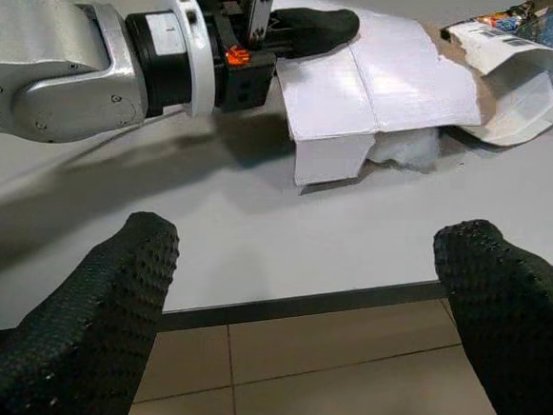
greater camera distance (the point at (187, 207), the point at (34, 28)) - the point at (187, 207)
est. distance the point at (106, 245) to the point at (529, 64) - 0.33 m
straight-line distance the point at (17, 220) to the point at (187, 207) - 0.10 m
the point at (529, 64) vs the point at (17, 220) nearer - the point at (17, 220)
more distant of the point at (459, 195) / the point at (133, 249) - the point at (459, 195)
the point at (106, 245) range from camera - 0.08 m
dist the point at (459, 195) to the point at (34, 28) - 0.24 m
